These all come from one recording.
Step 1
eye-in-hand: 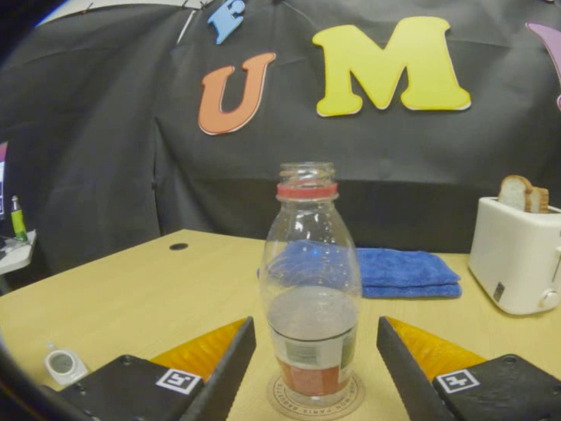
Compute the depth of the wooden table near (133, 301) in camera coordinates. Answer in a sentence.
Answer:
The wooden table near (133, 301) lies at roughly 0.362 m from the camera.
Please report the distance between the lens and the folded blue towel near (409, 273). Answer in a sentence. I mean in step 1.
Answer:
The depth of the folded blue towel near (409, 273) is 0.354 m.
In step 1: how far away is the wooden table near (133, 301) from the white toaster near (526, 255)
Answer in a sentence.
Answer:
The real-world distance between the white toaster near (526, 255) and the wooden table near (133, 301) is approximately 0.614 m.
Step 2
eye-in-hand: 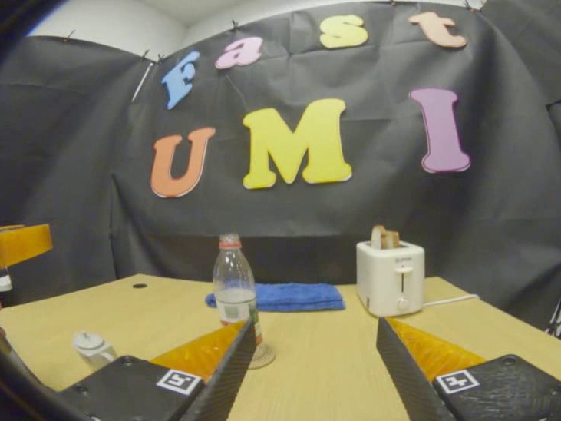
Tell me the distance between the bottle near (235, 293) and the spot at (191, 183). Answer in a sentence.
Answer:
The real-world distance between the bottle near (235, 293) and the spot at (191, 183) is approximately 0.690 m.
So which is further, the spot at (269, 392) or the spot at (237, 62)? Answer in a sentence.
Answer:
When the spot at (269, 392) and the spot at (237, 62) are compared by camera distance, the farther is the spot at (237, 62).
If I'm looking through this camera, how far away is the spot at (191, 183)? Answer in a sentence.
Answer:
In this image, the depth of the spot at (191, 183) is roughly 0.891 m.
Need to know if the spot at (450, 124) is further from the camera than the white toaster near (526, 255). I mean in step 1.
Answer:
Yes
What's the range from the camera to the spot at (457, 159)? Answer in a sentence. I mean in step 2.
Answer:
The spot at (457, 159) lies at roughly 0.544 m from the camera.
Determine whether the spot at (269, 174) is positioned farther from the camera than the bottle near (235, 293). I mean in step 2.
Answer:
Yes
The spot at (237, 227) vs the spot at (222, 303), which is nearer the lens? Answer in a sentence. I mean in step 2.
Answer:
Comparing the spot at (237, 227) and the spot at (222, 303), the smaller distance from the camera belongs to the spot at (222, 303).
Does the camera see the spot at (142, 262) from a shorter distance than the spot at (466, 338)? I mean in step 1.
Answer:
No
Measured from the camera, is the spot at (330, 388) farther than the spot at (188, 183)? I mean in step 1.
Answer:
No
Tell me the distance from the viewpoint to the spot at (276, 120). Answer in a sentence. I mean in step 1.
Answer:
The spot at (276, 120) is at a depth of 0.610 m.
